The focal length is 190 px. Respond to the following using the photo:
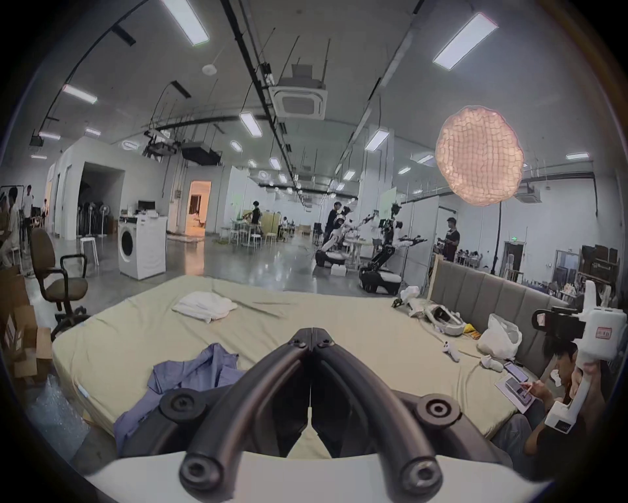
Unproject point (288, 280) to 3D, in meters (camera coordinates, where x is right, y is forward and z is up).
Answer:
(-0.426, 3.061, -0.478)

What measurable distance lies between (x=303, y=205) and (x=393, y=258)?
468.5cm

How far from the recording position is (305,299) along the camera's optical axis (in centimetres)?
113.4

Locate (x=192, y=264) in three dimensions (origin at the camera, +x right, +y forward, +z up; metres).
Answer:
(-2.308, 3.012, -0.224)

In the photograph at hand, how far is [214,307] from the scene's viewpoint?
0.770 meters

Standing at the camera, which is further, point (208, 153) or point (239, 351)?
point (208, 153)

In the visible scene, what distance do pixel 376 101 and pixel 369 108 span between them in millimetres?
341

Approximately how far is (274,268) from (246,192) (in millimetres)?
4886

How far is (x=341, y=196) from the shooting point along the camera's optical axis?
7.478 meters

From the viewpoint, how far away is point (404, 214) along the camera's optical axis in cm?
389.7

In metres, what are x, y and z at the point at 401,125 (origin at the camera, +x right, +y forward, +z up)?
(3.153, 5.202, 4.559)

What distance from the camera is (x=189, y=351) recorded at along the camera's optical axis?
0.476 meters

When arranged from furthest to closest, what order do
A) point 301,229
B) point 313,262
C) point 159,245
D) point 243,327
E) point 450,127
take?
1. point 301,229
2. point 313,262
3. point 159,245
4. point 450,127
5. point 243,327

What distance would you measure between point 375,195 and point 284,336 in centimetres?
629.5

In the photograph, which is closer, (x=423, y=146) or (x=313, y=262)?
(x=313, y=262)

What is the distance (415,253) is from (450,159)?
93.18 inches

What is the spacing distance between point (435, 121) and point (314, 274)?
6175mm

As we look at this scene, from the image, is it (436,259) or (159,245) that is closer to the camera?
(436,259)

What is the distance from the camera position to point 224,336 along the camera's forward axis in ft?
2.023

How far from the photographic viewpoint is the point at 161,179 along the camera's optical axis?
5368mm

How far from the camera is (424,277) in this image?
2.828 meters

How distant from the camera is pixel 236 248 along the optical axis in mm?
5117

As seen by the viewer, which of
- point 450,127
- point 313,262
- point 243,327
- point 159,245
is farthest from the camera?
point 313,262
